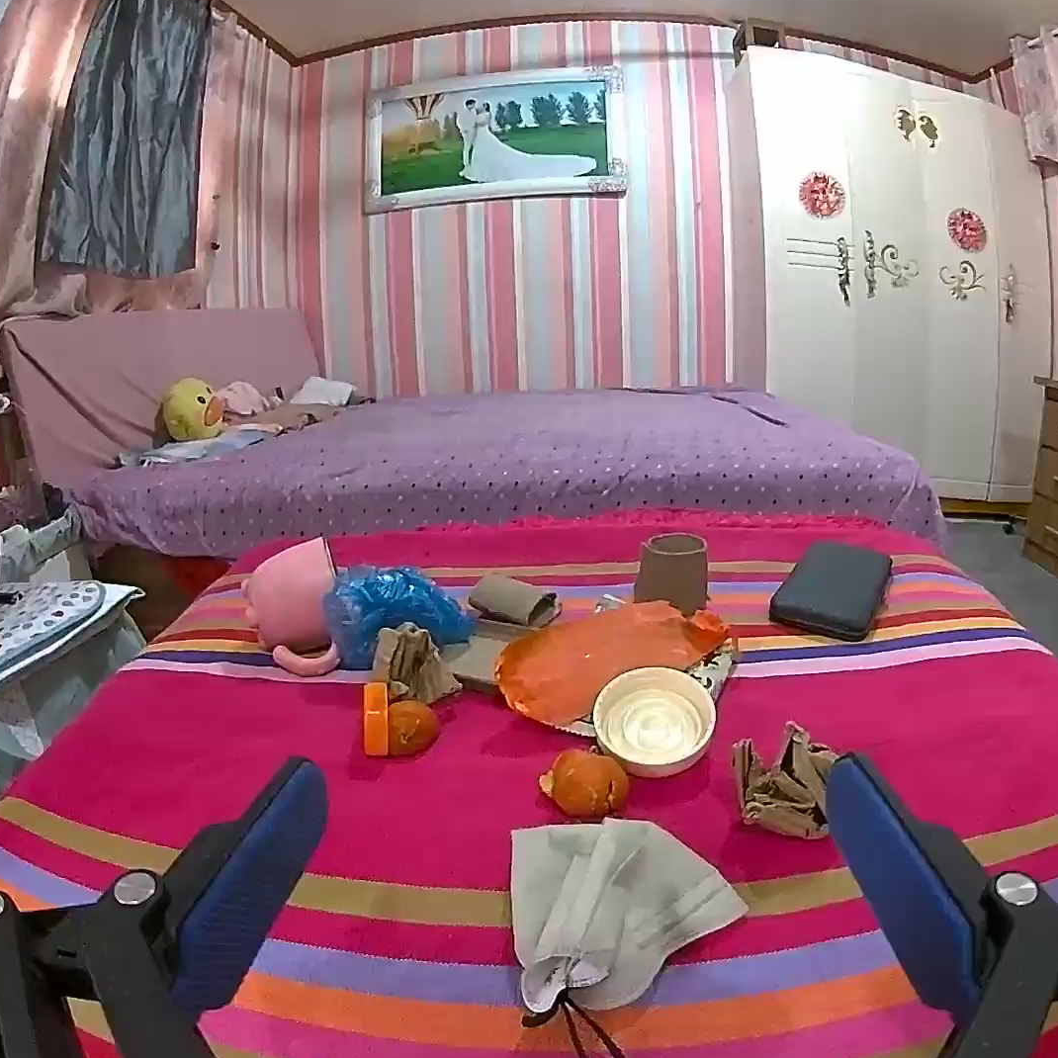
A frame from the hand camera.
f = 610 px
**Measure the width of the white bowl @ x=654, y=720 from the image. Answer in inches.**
2.4 in

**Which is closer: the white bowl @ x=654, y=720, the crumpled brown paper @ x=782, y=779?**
The crumpled brown paper

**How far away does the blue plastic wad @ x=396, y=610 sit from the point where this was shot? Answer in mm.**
378 mm

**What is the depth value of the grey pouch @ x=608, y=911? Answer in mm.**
190 mm

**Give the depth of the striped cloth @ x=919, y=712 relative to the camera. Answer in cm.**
32.0 cm

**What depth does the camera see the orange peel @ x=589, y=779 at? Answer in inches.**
10.3 in

